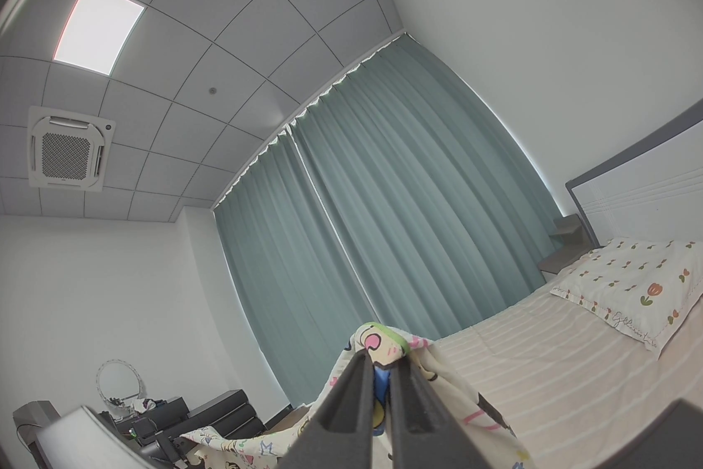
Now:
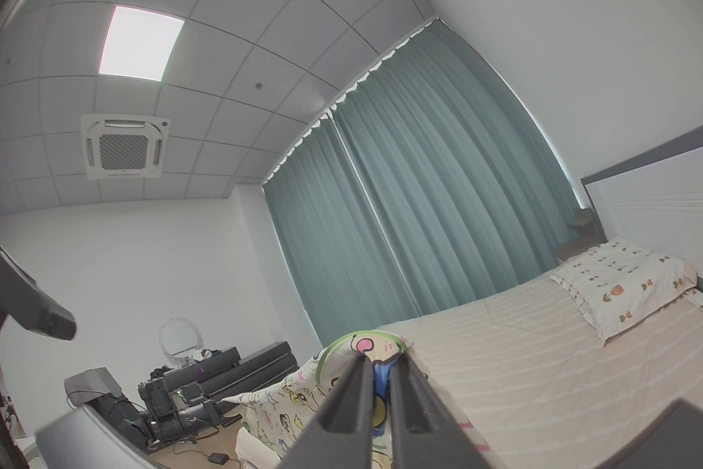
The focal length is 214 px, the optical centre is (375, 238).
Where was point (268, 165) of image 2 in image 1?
[220, 186]
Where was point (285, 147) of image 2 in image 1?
[239, 166]
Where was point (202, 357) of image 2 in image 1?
[144, 408]
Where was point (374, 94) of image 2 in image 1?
[338, 109]
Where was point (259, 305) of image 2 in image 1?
[209, 347]
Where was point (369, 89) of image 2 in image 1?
[332, 104]
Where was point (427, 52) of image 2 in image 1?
[395, 66]
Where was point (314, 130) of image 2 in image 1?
[271, 147]
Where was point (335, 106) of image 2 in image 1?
[295, 121]
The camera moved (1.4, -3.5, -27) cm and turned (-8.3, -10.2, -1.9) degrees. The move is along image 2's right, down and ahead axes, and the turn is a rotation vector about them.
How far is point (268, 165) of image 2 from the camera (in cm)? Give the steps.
Same point in image 1: (220, 186)
Lens distortion: too large to triangulate
Estimated depth ≈ 290.1 cm
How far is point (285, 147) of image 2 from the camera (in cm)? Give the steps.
Same point in image 1: (239, 166)
Lens distortion: too large to triangulate
Estimated depth ≈ 270.7 cm
